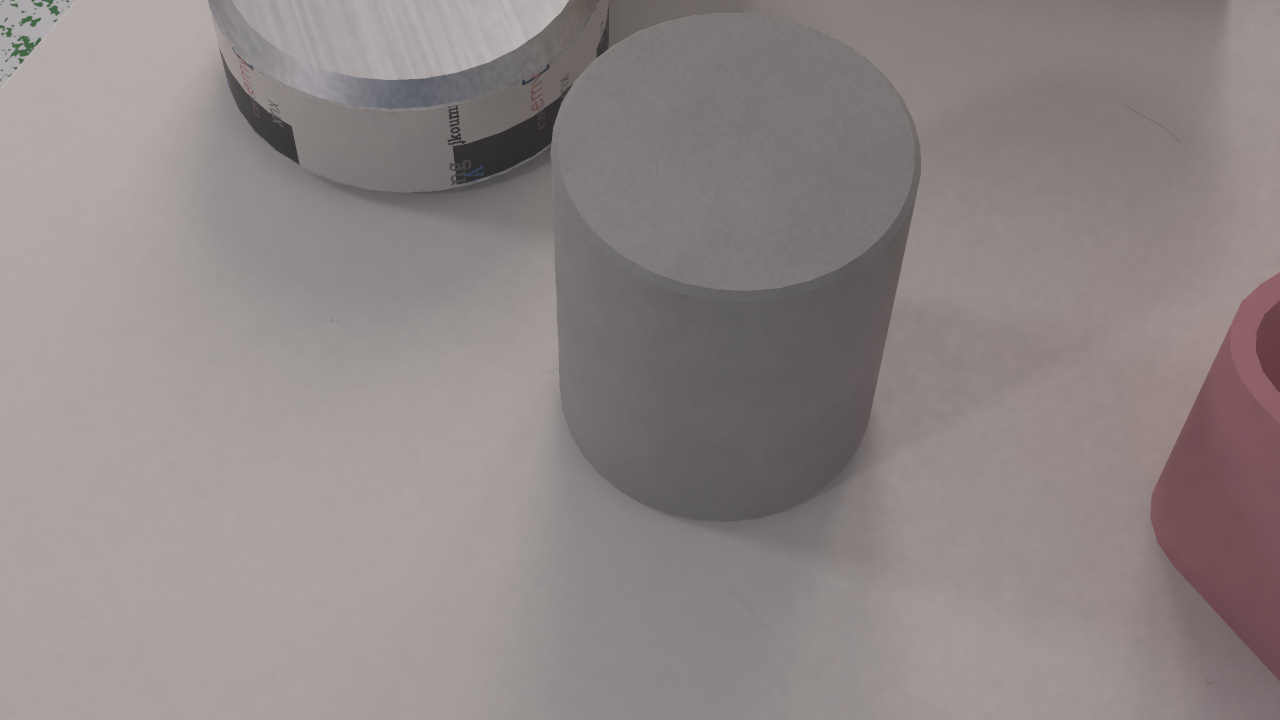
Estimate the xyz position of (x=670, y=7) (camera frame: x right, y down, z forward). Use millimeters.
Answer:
(7, -81, 451)

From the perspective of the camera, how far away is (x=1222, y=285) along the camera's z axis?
1.345 feet

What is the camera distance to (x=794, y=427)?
352 millimetres

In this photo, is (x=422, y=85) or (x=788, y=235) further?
(x=422, y=85)

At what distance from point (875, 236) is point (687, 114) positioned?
0.040 metres

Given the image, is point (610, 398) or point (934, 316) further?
point (934, 316)

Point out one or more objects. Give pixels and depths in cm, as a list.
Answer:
- cylinder [727,259]: 31.8 cm

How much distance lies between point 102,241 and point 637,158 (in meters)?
0.140

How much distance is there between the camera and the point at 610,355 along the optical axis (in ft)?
1.126

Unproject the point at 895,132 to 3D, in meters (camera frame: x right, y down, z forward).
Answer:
(0.043, -0.038, 0.333)

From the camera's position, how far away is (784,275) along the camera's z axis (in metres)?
0.317

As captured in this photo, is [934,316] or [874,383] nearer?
[874,383]

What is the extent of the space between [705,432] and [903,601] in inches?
2.10

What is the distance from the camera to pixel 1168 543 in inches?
14.67

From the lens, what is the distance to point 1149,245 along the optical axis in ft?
1.363

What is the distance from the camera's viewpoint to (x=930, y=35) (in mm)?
447

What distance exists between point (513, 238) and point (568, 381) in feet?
0.177

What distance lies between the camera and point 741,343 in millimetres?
325
